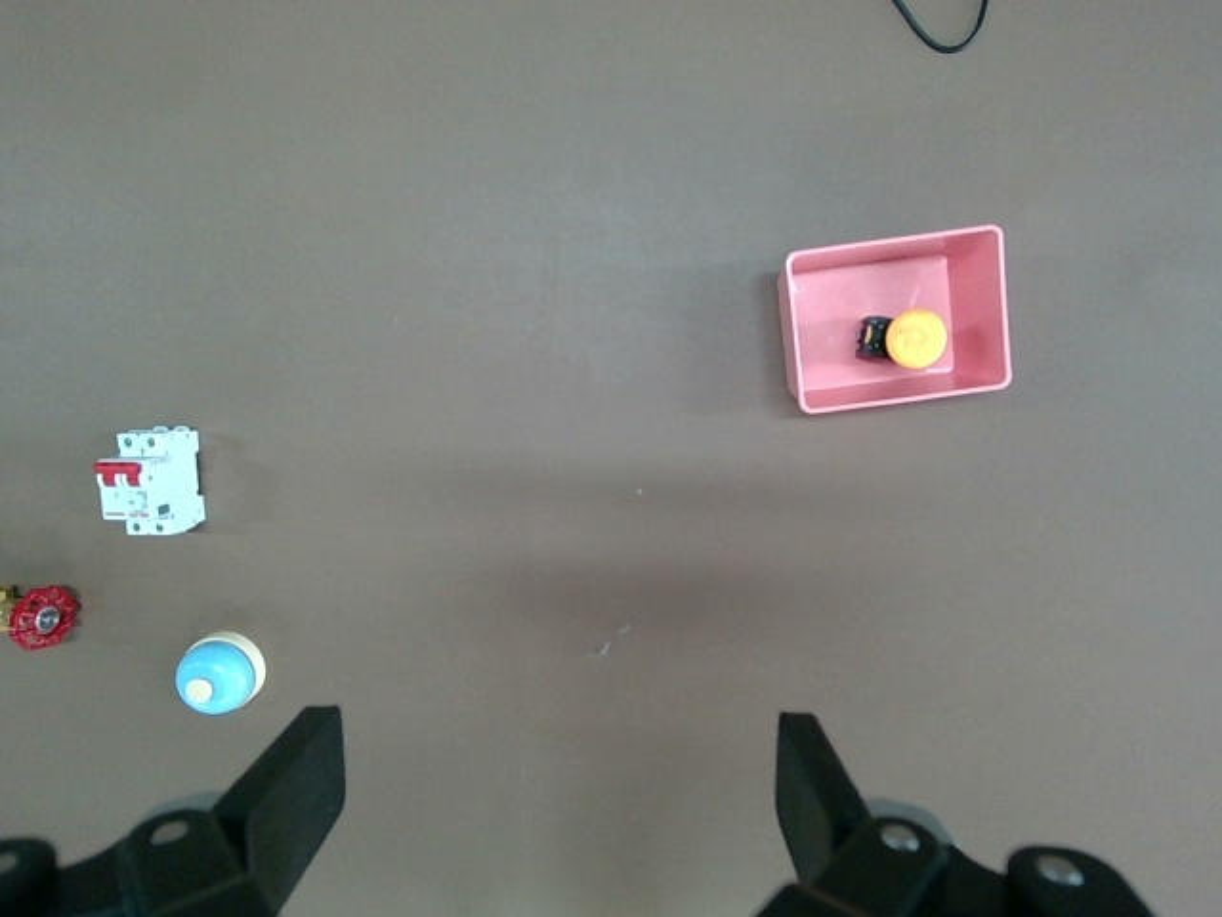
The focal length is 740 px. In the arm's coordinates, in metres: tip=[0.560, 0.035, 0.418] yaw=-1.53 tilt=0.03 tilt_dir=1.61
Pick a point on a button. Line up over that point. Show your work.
Button: at (915, 339)
Going straight down, the gripper lands at: (611, 475)
Error right in the image ≈ 0.200 m
Error up in the image ≈ 0.099 m
Image right, in the arm's axes = (cos(yaw), sin(yaw)) = (cos(-1.53), sin(-1.53)) = (0.041, -0.999)
Image up, in the arm's axes = (-sin(yaw), cos(yaw)) = (0.999, 0.041)
Move = error right × image right + error up × image up = 0.200 × (0.041, -0.999) + 0.099 × (0.999, 0.041) = (0.107, -0.196) m
Goal = tip + move = (0.560, 0.035) + (0.107, -0.196) = (0.667, -0.161) m
Length of the move = √(0.107² + (-0.196)²) = 0.223 m
Already lined up (within 0.02 m)? 0.223 ≥ 0.02, so no
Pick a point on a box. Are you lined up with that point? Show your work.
Box: at (821, 390)
Going straight down, the gripper lands at: (611, 475)
Error right in the image ≈ 0.161 m
Error up in the image ≈ 0.064 m
Image right, in the arm's axes = (cos(yaw), sin(yaw)) = (cos(-1.53), sin(-1.53)) = (0.041, -0.999)
Image up, in the arm's axes = (-sin(yaw), cos(yaw)) = (0.999, 0.041)
Move = error right × image right + error up × image up = 0.161 × (0.041, -0.999) + 0.064 × (0.999, 0.041) = (0.071, -0.158) m
Goal = tip + move = (0.560, 0.035) + (0.071, -0.158) = (0.631, -0.123) m
Length of the move = √(0.071² + (-0.158)²) = 0.173 m
Lined up (within 0.02 m)? 0.173 ≥ 0.02, so no
